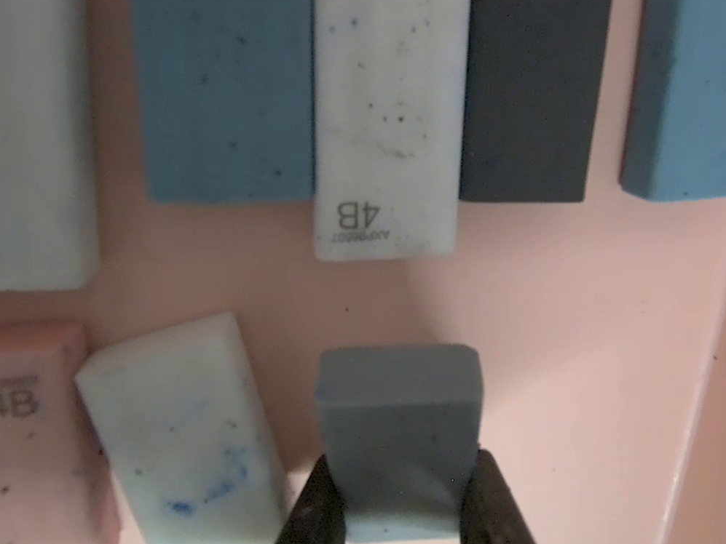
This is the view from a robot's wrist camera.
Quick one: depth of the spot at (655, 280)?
The camera is 10.1cm from the spot at (655, 280).
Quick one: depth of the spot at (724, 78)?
The camera is 7.9cm from the spot at (724, 78).
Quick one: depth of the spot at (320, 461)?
The camera is 9.5cm from the spot at (320, 461).
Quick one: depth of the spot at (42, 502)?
The camera is 9.2cm from the spot at (42, 502).
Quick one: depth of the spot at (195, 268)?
The camera is 8.5cm from the spot at (195, 268).
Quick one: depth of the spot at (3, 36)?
The camera is 6.3cm from the spot at (3, 36).
